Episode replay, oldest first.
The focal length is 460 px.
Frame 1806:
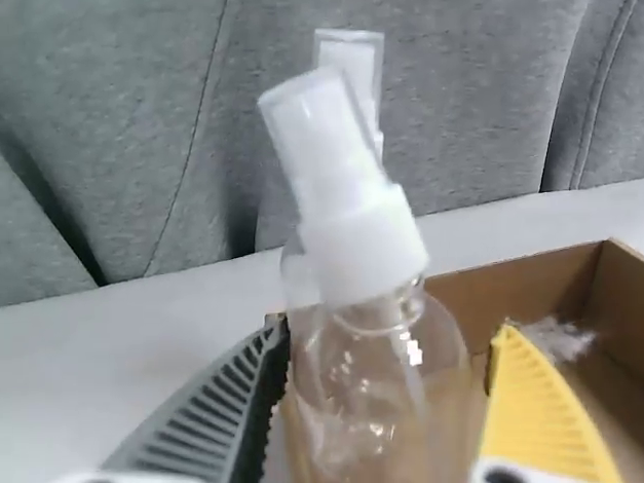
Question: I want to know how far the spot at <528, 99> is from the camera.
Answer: about 0.290 m

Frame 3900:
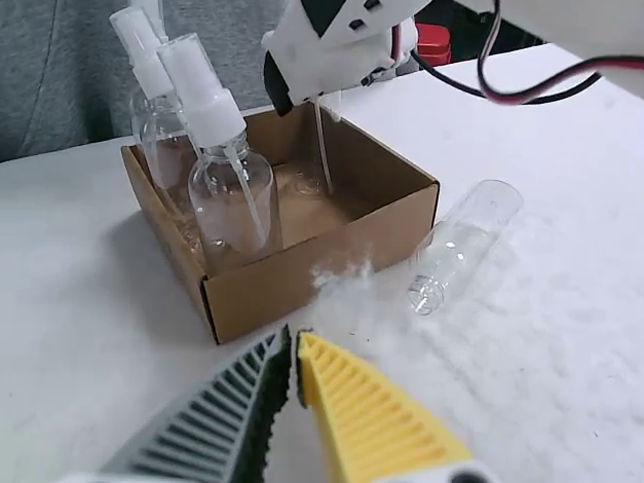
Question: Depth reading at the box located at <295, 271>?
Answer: about 0.251 m

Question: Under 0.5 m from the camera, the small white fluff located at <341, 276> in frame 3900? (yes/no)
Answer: yes

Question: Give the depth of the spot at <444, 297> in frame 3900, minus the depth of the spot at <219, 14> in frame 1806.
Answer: 0.052 m

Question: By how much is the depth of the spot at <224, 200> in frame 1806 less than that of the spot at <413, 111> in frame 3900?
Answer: 0.180 m

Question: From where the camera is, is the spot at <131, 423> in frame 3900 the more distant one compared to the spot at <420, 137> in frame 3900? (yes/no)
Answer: no

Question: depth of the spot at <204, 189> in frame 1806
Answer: about 0.281 m

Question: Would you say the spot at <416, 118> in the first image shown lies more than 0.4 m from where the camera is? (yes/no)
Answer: no

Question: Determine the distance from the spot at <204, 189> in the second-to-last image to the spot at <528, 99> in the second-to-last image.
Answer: about 0.208 m

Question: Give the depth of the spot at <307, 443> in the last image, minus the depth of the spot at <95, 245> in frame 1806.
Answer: -0.073 m

